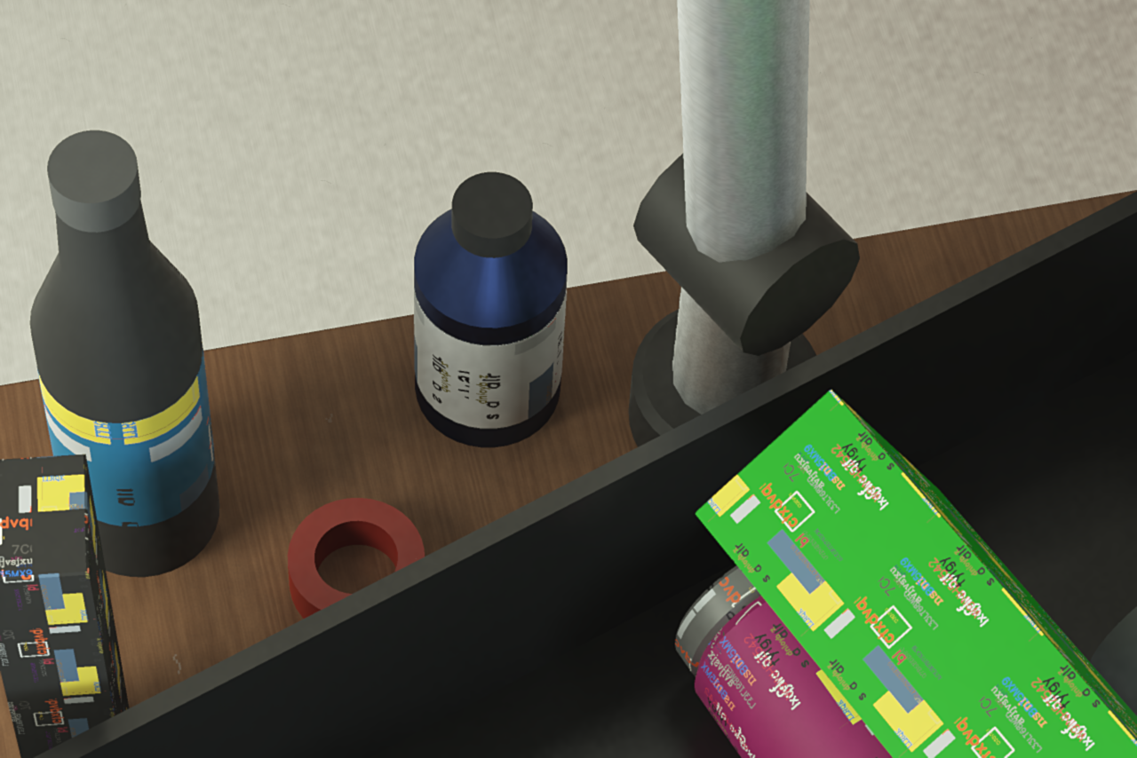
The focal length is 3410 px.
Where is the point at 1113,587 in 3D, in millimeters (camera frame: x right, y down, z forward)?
(212, 81, 1324)

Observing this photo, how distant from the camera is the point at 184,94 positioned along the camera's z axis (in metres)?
2.370

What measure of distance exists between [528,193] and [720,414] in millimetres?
115

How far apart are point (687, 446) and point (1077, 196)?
118.3 centimetres

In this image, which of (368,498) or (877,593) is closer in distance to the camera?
(877,593)

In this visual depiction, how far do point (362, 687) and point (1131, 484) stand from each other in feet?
1.080

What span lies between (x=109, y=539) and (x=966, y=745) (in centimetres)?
37.5

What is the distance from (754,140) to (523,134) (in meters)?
1.216

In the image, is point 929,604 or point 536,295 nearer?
point 929,604

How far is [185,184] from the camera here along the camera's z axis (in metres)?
2.330

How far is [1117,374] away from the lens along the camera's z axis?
54.16 inches

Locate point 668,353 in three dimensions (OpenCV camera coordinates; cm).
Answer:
(3.9, -1.0, 133.6)

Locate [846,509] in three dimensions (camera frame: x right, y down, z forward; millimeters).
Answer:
(91, 43, 1119)

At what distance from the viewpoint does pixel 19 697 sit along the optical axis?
1.168 meters

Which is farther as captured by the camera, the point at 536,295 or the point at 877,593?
the point at 536,295

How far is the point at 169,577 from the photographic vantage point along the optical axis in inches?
51.81

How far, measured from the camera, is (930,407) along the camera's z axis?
1311 millimetres

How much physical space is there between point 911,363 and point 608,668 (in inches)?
6.47

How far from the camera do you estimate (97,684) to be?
1165mm

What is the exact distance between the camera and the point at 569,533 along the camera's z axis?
4.000ft

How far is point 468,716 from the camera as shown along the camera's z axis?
4.216 feet
